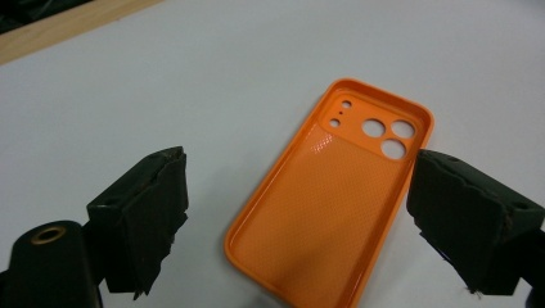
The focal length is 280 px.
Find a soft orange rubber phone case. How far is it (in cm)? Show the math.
Position in the image: (307, 232)
Endpoints: (271, 168), (391, 220)
Size in pixels = sqrt((391 - 271)^2 + (220 - 168)^2) = 131 px
True size ≈ 7.7 cm
Distance = focal length * true size / size in pixels = 280 * 7.7 / 131 = 16.5 cm
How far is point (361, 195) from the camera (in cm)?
17.1
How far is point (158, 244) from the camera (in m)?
0.076
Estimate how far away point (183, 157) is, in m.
0.092
